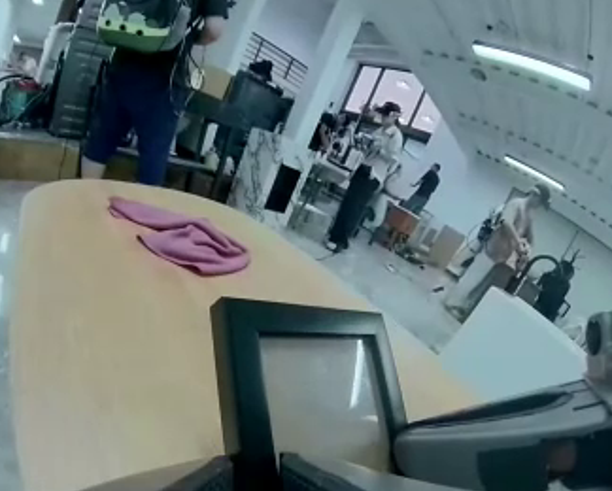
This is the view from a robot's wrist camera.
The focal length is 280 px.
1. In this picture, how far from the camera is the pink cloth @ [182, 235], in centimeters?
roughly 35.0 centimeters
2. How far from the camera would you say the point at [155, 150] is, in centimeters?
roughly 122.7 centimeters
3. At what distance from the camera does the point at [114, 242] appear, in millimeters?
roughly 292 millimeters
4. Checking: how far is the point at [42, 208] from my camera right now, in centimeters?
roughly 29.1 centimeters
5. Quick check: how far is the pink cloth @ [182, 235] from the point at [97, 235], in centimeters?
roughly 10.7 centimeters
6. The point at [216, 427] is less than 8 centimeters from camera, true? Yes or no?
no
